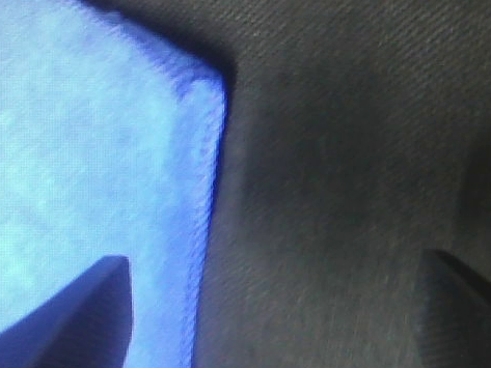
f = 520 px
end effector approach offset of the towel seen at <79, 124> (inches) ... 2.2
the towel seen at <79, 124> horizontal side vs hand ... left
